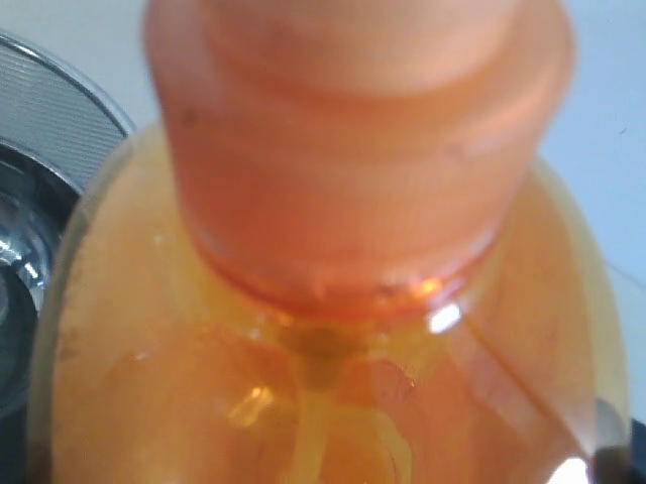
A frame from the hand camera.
Question: What's the distance from my viewpoint to the point at 638,312?
Answer: Looking through the camera, the point at 638,312 is about 37.9 centimetres away.

Question: Where along the depth axis is the point at 625,293, counting from the camera?
Answer: The scene depth at the point at 625,293 is 38.3 centimetres.

Question: How far from the camera would you say the point at 613,270 is?
Answer: Relative to the camera, the point at 613,270 sits at a depth of 39.4 centimetres.

Question: Let me know the depth of the point at 593,108.
Answer: The point at 593,108 is at a depth of 35.4 centimetres.

Question: What depth would a depth sensor at the camera report for the point at 36,22?
Answer: The z-distance from the camera to the point at 36,22 is 31.7 centimetres.

